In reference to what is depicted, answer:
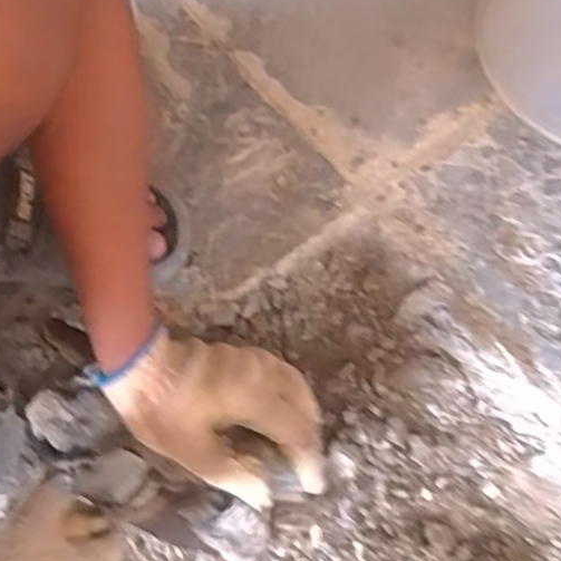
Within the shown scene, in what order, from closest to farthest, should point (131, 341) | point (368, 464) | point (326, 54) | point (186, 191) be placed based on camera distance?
1. point (131, 341)
2. point (368, 464)
3. point (186, 191)
4. point (326, 54)

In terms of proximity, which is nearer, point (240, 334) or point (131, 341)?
point (131, 341)

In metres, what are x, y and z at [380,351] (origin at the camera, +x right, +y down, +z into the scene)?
(0.085, 0.060, 0.591)

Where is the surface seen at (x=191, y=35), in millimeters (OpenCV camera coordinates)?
(-91, -249, 687)

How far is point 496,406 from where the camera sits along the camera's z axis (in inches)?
22.49

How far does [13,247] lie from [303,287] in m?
0.246

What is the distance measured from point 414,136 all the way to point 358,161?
58 millimetres

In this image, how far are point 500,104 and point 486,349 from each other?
0.239 meters

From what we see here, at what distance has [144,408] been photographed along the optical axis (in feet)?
1.549

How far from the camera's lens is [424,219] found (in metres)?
0.613

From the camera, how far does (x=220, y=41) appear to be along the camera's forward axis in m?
0.684

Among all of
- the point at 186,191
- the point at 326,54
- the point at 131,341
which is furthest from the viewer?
the point at 326,54

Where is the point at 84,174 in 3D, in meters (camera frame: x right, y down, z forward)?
(-0.123, -0.067, 0.425)

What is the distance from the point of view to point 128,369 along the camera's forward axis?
47.2 centimetres

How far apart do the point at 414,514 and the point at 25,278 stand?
379mm

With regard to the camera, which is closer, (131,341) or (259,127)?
(131,341)

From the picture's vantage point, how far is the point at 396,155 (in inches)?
25.10

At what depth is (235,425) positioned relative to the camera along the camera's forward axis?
490 mm

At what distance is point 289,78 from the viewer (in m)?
0.673

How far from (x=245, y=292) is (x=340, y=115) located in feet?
0.652

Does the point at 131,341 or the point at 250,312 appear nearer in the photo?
the point at 131,341

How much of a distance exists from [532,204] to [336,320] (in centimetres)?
20.3

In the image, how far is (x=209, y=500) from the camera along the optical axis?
50.6 centimetres
